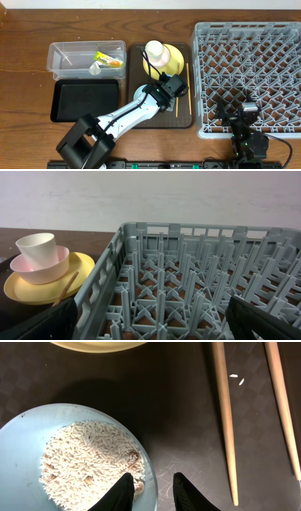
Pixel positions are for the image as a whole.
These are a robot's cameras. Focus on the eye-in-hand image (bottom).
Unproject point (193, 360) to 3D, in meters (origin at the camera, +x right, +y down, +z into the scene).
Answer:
(0.036, -0.059, 0.133)

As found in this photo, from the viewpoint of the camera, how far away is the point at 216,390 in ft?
0.445

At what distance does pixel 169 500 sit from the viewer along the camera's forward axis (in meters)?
0.149

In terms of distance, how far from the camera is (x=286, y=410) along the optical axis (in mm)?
132

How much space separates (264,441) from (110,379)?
0.497 feet

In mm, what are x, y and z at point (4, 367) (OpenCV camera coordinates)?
(-135, -54, 139)

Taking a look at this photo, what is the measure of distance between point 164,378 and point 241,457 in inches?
4.00

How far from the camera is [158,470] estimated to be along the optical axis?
145 mm

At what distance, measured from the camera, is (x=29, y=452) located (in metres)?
0.124

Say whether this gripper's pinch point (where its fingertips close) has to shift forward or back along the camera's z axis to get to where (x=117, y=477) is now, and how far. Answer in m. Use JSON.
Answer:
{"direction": "forward", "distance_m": 0.038}

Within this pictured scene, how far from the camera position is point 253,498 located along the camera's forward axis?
5.74 inches

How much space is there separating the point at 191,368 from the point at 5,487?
17.4 centimetres

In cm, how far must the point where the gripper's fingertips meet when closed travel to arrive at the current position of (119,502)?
3.6

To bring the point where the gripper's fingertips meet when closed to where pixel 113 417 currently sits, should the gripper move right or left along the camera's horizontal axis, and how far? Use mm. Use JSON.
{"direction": "left", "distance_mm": 34}

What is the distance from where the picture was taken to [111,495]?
6.5 cm

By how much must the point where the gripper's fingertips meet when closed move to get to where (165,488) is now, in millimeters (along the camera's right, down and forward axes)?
(14, 26, 52)

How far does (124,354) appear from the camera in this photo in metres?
0.135

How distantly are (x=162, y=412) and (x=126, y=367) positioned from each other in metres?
0.052

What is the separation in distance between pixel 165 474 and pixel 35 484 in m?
0.116

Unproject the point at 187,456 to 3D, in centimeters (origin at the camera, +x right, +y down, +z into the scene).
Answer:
(3.3, 2.8, 14.3)

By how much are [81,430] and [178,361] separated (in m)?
0.105

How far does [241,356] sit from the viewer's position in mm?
132
